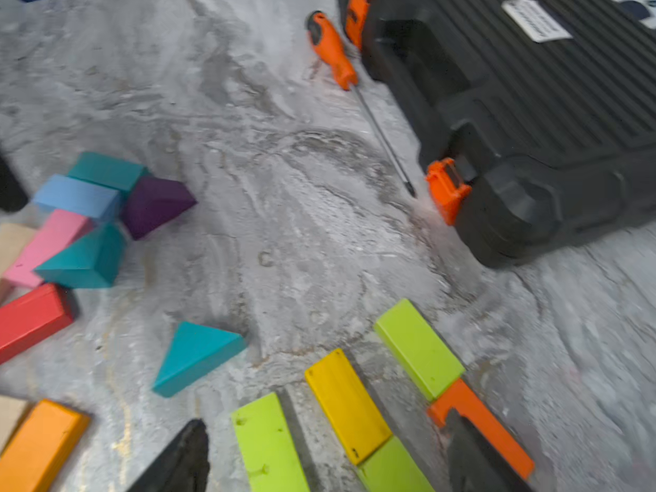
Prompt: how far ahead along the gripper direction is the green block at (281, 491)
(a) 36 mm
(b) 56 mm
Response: (b)

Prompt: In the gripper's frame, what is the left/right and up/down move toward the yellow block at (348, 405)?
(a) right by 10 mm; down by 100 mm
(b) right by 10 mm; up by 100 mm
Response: (a)

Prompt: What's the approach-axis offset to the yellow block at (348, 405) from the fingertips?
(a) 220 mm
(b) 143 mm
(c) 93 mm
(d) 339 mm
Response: (c)

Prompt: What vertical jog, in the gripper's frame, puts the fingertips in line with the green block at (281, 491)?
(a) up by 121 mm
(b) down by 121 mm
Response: (b)

